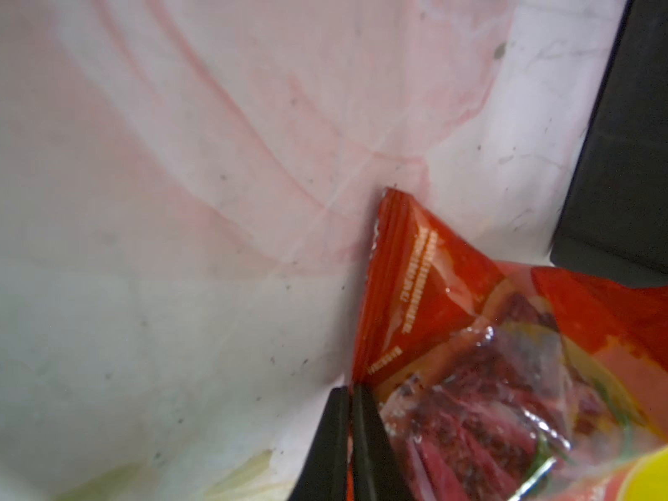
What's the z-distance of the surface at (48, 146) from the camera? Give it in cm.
3.8
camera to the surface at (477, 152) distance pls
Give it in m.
0.097
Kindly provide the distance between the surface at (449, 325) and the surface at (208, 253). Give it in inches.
2.8
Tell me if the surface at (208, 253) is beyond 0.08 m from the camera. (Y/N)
N
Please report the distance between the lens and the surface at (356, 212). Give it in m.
0.074
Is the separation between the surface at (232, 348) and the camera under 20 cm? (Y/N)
Y
